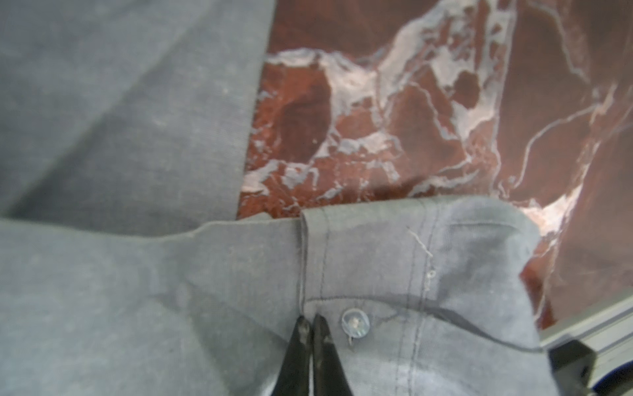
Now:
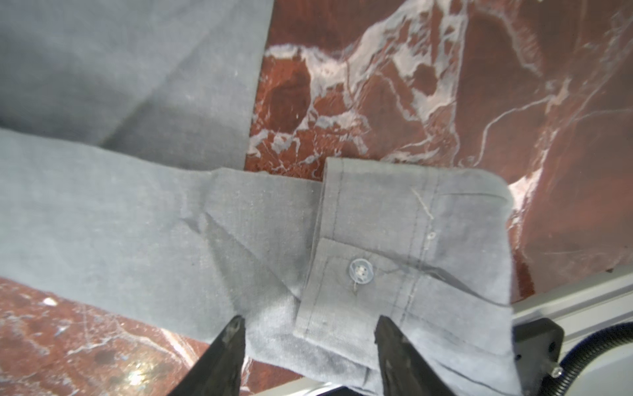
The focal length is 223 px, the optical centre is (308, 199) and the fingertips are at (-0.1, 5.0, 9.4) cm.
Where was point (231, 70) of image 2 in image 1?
[219, 86]
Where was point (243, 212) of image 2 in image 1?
[238, 273]
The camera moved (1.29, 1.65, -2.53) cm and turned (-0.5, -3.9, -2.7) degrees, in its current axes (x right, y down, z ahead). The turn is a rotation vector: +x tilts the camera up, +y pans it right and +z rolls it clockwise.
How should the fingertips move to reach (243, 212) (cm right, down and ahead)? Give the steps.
Same point in image 1: (238, 273)
Lens distortion: small
Without the rotation = (238, 273) rotated by (0.5, 3.9, 2.7) degrees = (251, 267)
Parallax in y = 267 - 212 = 55 px
Pixels from centre = 267 - 199 = 68 px
Depth = (focal length × move down - pixels from centre × move ahead) / parallax = (223 × 1.65 - 68 × (-2.53)) / 55 = (367.95 - (-172.04)) / 55 = 539.99 / 55 = 9.8 cm
Right of the camera = (x - centre x) × depth / focal length = (243 - 308) × 9.8 / 223 = -2.9 cm
Down from the camera = (y - centre y) × depth / focal length = (212 - 199) × 9.8 / 223 = 0.6 cm
Offset = (right, down, depth) - fingertips = (-2.9, 0.6, 9.8) - (-0.1, 5.0, 9.4) = (-2.8, -4.4, 0.4) cm
If I closed now, would that point be between the fingertips? no
